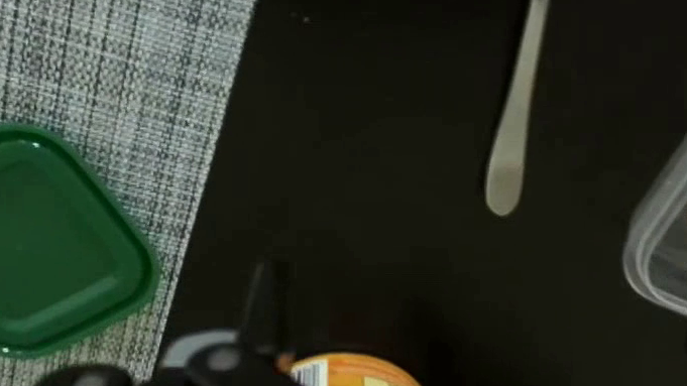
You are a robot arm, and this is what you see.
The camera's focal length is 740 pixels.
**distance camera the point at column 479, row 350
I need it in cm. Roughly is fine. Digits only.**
32

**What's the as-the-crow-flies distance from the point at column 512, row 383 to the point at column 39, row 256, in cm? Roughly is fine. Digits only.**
21

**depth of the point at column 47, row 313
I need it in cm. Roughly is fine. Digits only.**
30

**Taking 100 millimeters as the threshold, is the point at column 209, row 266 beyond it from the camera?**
yes

